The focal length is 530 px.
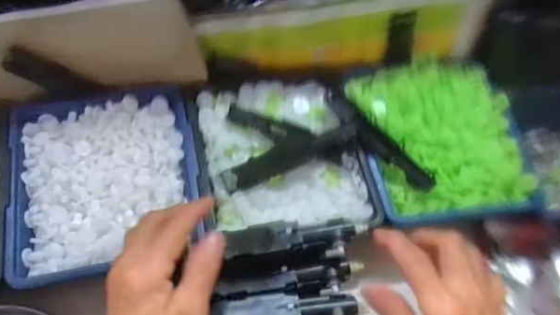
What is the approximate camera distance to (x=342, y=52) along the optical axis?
0.504m

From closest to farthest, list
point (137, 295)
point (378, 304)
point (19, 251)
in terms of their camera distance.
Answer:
1. point (137, 295)
2. point (378, 304)
3. point (19, 251)

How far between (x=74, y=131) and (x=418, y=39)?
0.326 meters

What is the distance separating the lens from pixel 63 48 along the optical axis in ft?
1.541

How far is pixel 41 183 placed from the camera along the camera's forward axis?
428mm

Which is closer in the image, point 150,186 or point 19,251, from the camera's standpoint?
point 19,251

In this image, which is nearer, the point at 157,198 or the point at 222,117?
the point at 157,198

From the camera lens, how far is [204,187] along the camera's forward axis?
1.413ft

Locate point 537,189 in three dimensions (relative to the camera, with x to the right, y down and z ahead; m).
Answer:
(0.224, 0.028, 0.460)

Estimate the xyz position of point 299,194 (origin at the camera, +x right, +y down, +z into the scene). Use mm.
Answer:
(16, 31, 440)

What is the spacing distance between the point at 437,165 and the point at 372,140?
6.2 centimetres

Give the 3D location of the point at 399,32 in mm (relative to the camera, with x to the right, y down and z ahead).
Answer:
(111, -117, 490)

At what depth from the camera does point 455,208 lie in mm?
450

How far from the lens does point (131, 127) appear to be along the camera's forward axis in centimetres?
45.7

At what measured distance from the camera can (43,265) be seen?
1.281ft

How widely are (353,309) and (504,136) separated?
8.85 inches

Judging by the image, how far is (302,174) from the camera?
1.458 ft

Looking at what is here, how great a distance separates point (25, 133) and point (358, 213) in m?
0.287

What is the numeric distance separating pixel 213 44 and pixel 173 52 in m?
0.057

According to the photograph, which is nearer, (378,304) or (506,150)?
(378,304)

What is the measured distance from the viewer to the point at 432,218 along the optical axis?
0.447 m

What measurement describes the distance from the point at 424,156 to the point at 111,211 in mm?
272

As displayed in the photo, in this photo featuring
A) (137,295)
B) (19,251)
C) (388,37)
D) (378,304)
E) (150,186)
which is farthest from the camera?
(388,37)
